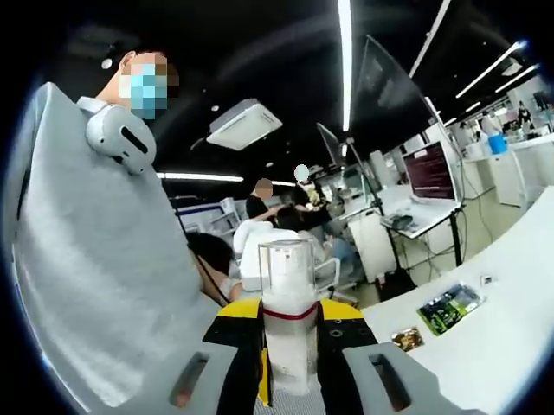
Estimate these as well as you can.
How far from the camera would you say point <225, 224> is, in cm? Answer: 509.7 cm.
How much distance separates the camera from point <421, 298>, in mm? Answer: 343 mm from the camera.
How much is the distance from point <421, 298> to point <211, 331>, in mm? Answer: Roughly 495 mm.
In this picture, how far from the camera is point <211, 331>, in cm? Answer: It's roughly 6.3 cm from the lens.
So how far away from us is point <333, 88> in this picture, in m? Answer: Close to 2.423 m.
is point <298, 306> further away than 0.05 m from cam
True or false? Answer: true
